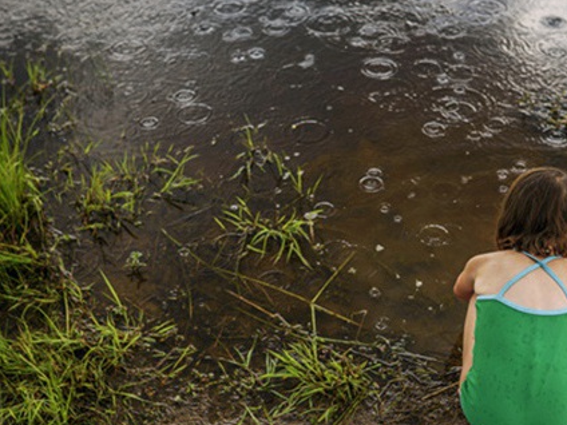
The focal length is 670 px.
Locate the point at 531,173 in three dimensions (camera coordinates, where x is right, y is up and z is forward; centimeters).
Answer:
(84, 13, 222)

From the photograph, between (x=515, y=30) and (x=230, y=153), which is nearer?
(x=230, y=153)

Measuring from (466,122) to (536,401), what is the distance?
192cm

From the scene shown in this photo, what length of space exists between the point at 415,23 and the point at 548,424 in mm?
2987

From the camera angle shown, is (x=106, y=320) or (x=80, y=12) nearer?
(x=106, y=320)

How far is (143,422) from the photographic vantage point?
2390 millimetres

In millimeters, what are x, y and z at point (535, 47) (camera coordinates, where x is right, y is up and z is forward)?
(1565, 1024, 4058)

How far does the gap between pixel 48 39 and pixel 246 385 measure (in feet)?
9.67

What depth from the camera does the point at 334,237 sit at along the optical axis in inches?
119

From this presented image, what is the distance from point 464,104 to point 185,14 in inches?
80.0

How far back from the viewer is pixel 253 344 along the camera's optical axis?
2630 millimetres

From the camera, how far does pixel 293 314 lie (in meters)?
2.73

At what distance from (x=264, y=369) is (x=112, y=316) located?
0.68 meters

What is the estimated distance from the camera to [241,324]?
2713 millimetres

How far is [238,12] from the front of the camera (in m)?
4.55

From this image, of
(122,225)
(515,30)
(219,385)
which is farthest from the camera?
(515,30)

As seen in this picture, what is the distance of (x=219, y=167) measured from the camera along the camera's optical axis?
3426 millimetres

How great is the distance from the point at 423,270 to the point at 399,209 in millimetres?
394

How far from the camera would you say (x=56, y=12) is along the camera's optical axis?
4.64m

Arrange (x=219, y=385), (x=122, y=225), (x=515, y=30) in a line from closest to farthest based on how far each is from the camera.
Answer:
1. (x=219, y=385)
2. (x=122, y=225)
3. (x=515, y=30)

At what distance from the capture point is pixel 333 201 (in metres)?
3.20

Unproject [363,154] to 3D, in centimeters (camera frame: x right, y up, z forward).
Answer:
(42, 30, 344)
